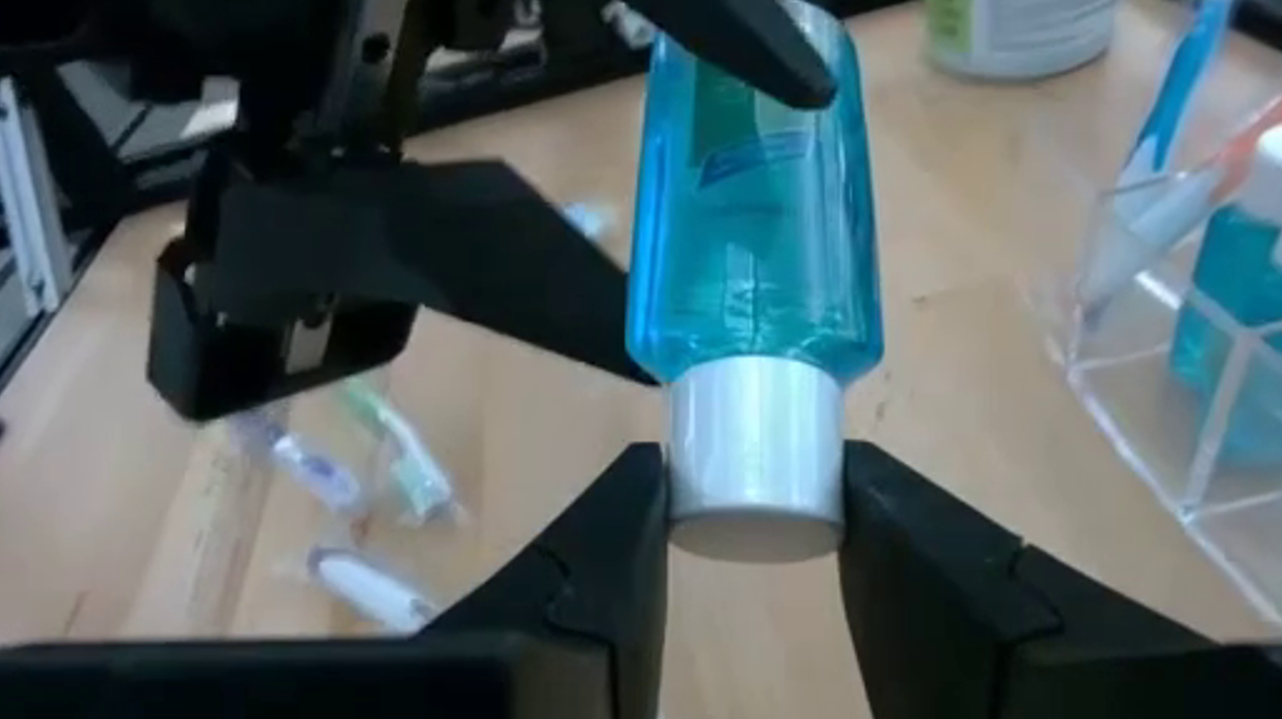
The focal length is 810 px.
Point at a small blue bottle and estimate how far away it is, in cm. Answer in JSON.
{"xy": [755, 285], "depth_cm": 10.4}
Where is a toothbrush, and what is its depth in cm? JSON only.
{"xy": [1205, 33], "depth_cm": 26.9}
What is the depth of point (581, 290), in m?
0.13
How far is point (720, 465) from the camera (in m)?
0.09
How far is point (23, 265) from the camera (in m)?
0.51
